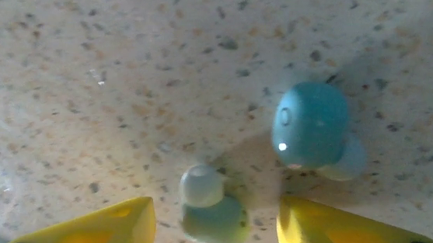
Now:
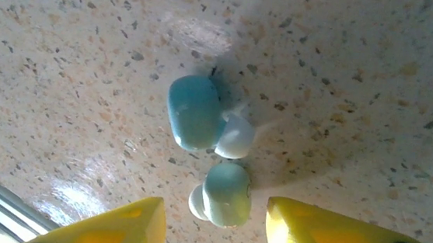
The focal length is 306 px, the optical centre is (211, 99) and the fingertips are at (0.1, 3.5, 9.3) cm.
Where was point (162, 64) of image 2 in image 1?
[262, 60]
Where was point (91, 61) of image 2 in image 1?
[148, 38]
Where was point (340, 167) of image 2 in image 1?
[429, 192]
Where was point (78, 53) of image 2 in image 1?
[129, 23]
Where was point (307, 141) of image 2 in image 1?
[405, 165]
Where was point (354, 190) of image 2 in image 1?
[431, 214]
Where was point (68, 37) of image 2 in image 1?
out of view
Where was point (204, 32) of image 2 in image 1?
[340, 32]
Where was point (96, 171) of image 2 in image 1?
[93, 174]
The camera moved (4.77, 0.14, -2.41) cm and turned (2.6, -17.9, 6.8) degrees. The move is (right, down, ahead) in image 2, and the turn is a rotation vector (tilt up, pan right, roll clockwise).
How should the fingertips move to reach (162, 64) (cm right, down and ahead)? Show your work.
In image 1: (262, 60)
Lens distortion: small
Without the rotation = (262, 60) rotated by (-2.6, 17.9, -6.8) degrees = (364, 58)
Parallax in x = 364 - 162 = 202 px
Pixels from centre = 364 - 211 = 153 px
Depth = (focal length * move right - pixels from centre * move ahead) / parallax = (306 * 4.77 - 153 * (-2.41)) / 202 = (1459.62 - (-368.73)) / 202 = 1828.35 / 202 = 9.1 cm
Right of the camera = (x - centre x) * depth / focal length = (162 - 211) * 9.1 / 306 = -1.5 cm
Down from the camera = (y - centre y) * depth / focal length = (64 - 99) * 9.1 / 306 = -1.0 cm
From the fingertips = (right, down, depth) - fingertips = (-1.5, -1.0, 9.1) - (0.1, 3.5, 9.3) = (-1.6, -4.5, -0.2) cm
Would closing now pinch that exact spot? no
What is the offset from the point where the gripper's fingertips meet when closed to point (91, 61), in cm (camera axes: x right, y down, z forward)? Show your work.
In image 1: (148, 38)
Lens distortion: small
Without the rotation = (148, 38) rotated by (-2.6, 17.9, -6.8) degrees = (239, 55)
Parallax in x = 239 - 91 = 148 px
Pixels from centre = 239 - 211 = 28 px
Depth = (focal length * move right - pixels from centre * move ahead) / parallax = (306 * 4.77 - 28 * (-2.41)) / 148 = (1459.62 - (-67.48)) / 148 = 1527.1 / 148 = 10.3 cm
Right of the camera = (x - centre x) * depth / focal length = (91 - 211) * 10.3 / 306 = -4.0 cm
Down from the camera = (y - centre y) * depth / focal length = (61 - 99) * 10.3 / 306 = -1.3 cm
From the fingertips = (right, down, depth) - fingertips = (-4.0, -1.3, 10.3) - (0.1, 3.5, 9.3) = (-4.1, -4.8, 1.0) cm
Would closing now pinch that exact spot? no
